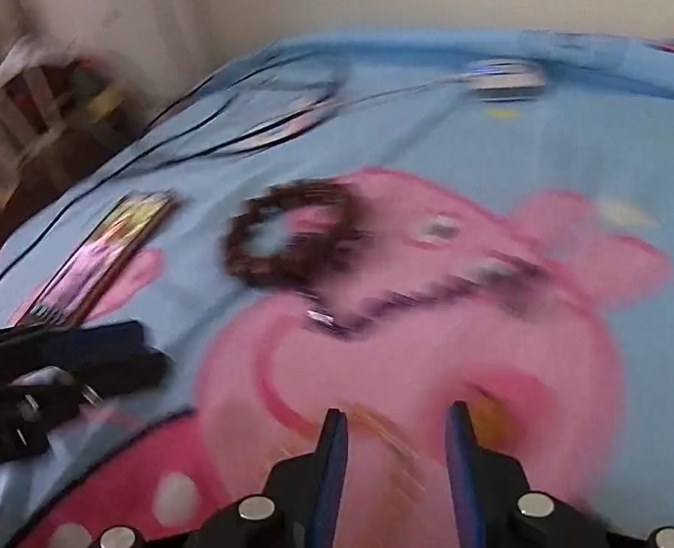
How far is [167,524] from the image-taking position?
6.21 inches

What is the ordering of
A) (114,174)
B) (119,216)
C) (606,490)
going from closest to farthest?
(606,490) → (119,216) → (114,174)

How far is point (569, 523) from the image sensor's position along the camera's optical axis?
6.2 centimetres

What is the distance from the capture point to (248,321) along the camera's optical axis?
0.23 metres

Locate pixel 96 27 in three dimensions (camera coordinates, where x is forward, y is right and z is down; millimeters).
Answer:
(613, -414, -414)

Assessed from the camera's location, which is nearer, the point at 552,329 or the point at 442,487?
the point at 442,487

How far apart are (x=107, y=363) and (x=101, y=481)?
2.52 inches

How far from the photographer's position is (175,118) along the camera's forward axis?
0.56 metres

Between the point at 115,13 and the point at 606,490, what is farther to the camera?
the point at 115,13

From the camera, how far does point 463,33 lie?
416 millimetres

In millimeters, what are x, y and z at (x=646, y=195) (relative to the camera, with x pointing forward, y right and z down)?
(215, 173, -49)

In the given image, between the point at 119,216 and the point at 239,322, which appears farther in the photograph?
the point at 119,216

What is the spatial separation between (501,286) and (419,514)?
0.357 feet

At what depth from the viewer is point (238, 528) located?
0.226ft

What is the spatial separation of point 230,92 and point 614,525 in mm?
606

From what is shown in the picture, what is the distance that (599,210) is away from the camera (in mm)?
216

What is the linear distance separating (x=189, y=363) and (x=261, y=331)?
0.135 ft

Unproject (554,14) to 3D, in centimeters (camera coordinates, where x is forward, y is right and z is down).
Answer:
(35.6, 20.0, -25.8)

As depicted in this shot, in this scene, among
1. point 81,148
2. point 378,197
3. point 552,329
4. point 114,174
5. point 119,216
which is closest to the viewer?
point 552,329

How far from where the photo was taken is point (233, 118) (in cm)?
48.7

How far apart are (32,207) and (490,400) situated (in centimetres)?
70.8

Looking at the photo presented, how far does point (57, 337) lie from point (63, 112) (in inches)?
25.55

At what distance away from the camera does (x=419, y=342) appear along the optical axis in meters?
0.19
